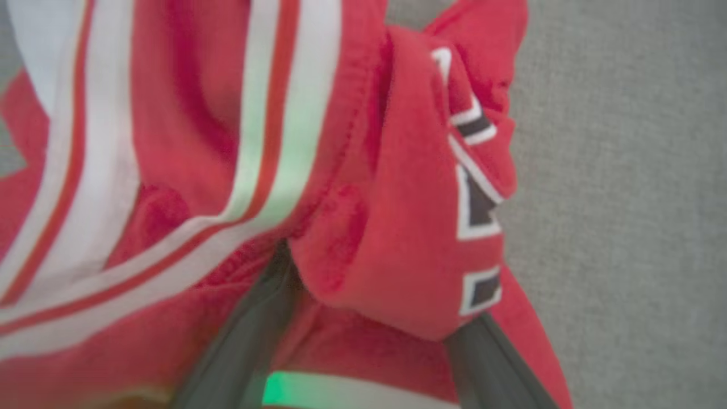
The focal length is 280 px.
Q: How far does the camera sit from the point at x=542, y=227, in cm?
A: 12.3 cm
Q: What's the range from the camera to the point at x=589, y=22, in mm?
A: 138 mm
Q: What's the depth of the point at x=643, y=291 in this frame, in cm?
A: 11.9 cm
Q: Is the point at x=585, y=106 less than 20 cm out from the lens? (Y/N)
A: Y
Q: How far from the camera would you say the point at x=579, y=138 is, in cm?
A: 12.9 cm
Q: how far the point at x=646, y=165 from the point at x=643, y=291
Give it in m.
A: 0.059 m
